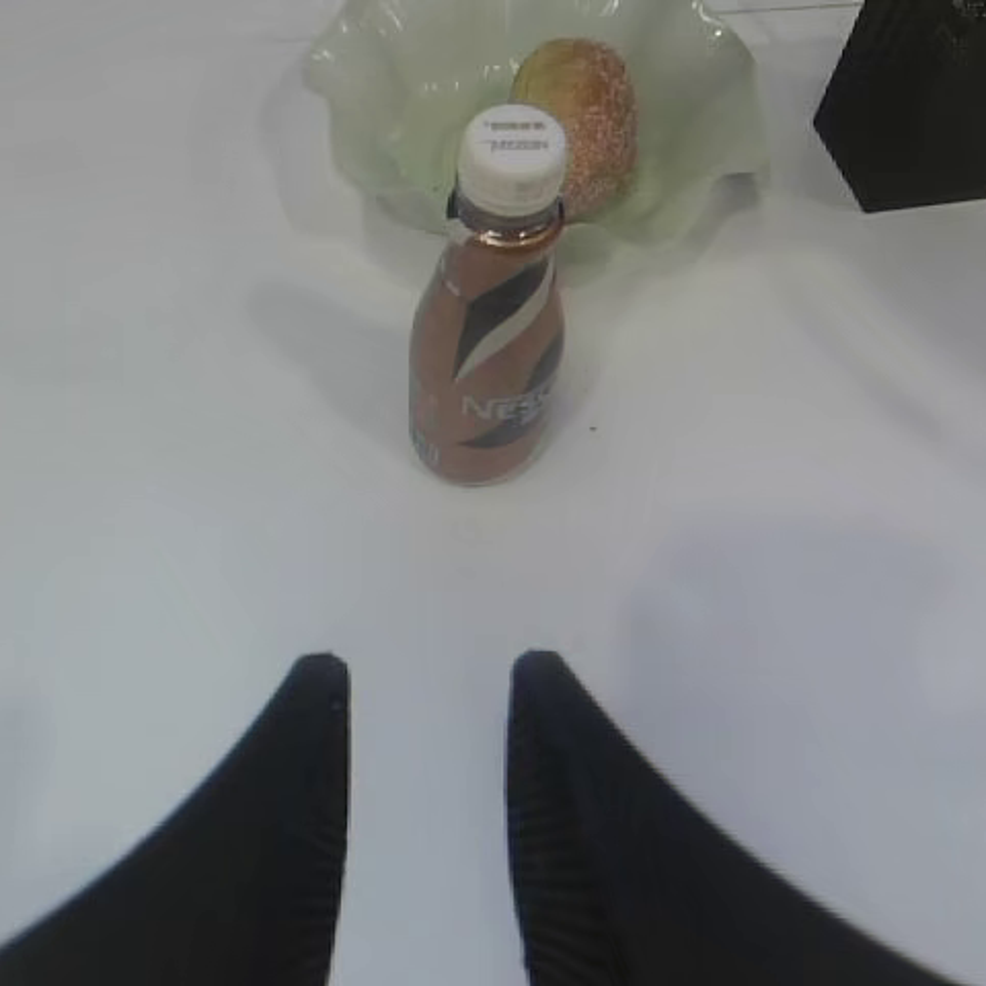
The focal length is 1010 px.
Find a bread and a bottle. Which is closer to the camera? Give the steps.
Bread: pixel (576, 81), depth ≈ 47.2 cm
Bottle: pixel (487, 323), depth ≈ 34.3 cm
Depths: 34.3 < 47.2
Closer to the camera: bottle
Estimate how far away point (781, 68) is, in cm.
57.6
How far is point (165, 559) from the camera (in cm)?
40.7
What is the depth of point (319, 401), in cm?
44.9
